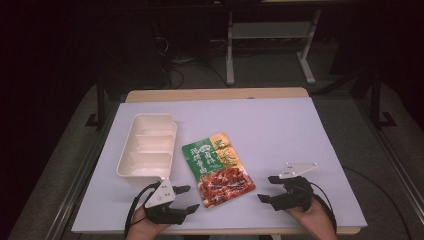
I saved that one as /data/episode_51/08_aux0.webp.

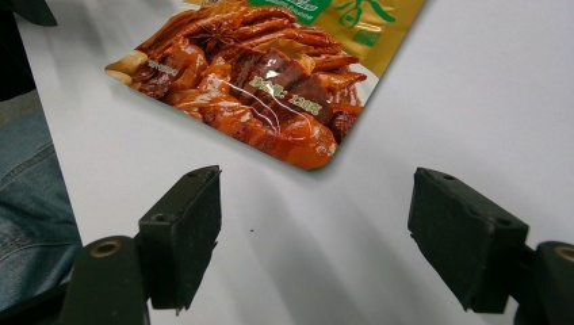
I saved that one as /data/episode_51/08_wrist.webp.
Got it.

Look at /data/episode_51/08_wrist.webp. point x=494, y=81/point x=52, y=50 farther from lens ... point x=52, y=50
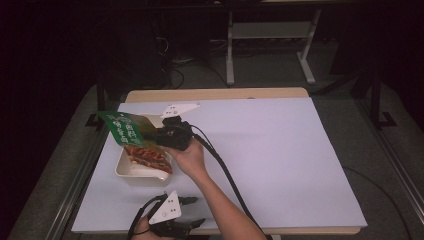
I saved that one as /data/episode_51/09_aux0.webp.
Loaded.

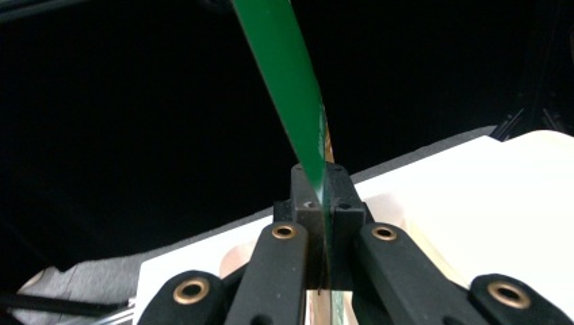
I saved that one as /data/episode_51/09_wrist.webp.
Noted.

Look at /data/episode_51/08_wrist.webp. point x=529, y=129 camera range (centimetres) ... 13.6
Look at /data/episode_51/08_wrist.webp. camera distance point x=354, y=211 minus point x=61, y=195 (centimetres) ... -17.8
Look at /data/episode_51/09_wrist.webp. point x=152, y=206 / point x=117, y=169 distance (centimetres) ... 17.5
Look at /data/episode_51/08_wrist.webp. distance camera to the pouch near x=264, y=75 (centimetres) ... 17.0
